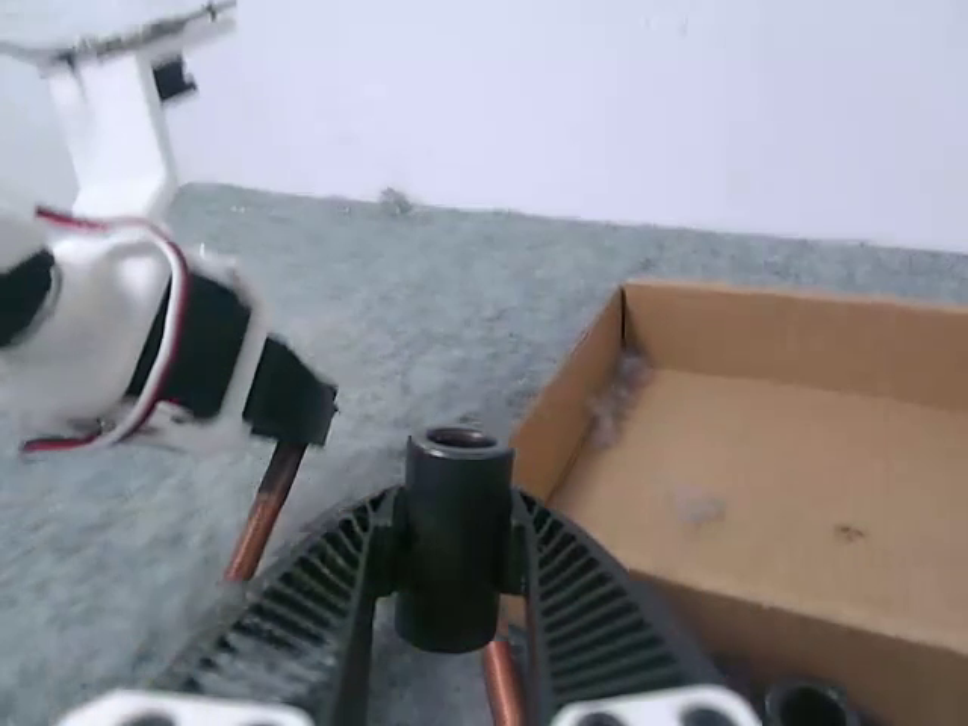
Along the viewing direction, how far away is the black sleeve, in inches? 4.5 inches
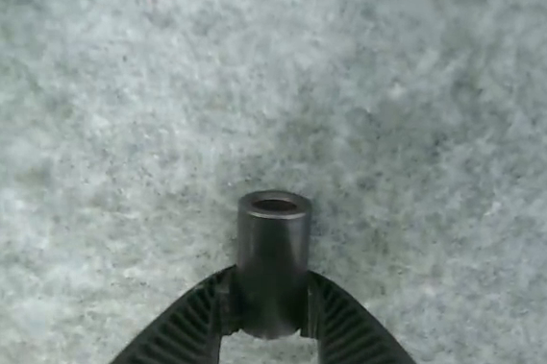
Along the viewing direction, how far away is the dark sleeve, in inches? 4.2 inches
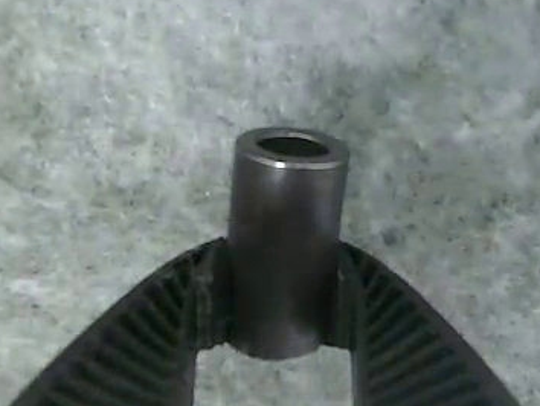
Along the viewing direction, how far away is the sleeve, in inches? 4.4 inches
